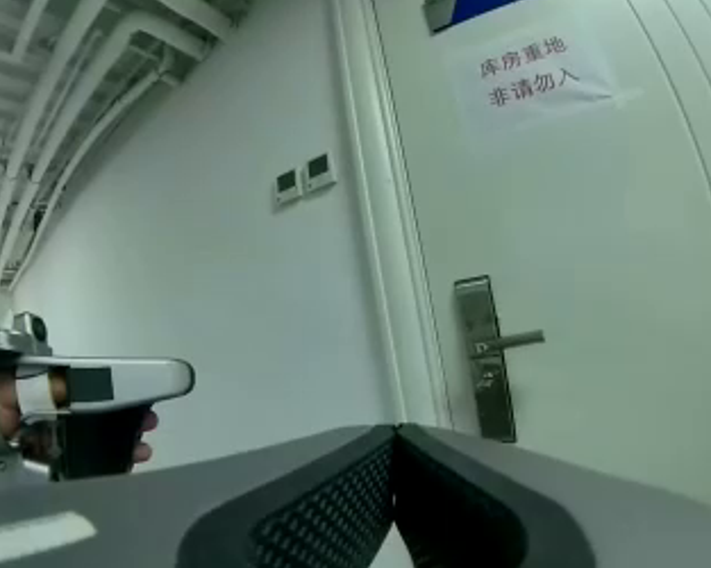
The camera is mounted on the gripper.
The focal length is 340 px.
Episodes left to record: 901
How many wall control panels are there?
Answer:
Two
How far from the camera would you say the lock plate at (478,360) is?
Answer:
About 632 mm.
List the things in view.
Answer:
A door with a handle and lock plate, a paper sign, two wall panels, ceiling pipes, a hand holding a device, and gripper jaws.
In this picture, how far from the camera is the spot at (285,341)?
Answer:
About 907 mm.
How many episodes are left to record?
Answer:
There are 901 episodes left to record.
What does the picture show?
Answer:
A gripper's jaws face a pale closed door with a paper sign, beside a white wall, while a hand holds a device at the left.
